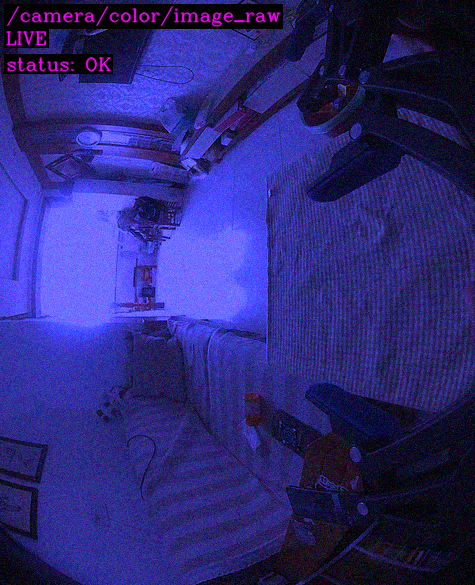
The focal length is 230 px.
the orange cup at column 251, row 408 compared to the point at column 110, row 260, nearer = orange cup at column 251, row 408
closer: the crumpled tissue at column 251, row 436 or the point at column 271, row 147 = crumpled tissue at column 251, row 436
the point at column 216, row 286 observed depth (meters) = 1.94
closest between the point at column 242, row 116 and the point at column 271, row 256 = point at column 271, row 256
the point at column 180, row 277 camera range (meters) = 2.90
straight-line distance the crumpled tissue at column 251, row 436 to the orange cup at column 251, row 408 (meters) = 0.16
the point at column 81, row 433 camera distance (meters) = 1.13
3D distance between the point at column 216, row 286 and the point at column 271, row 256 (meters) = 1.38
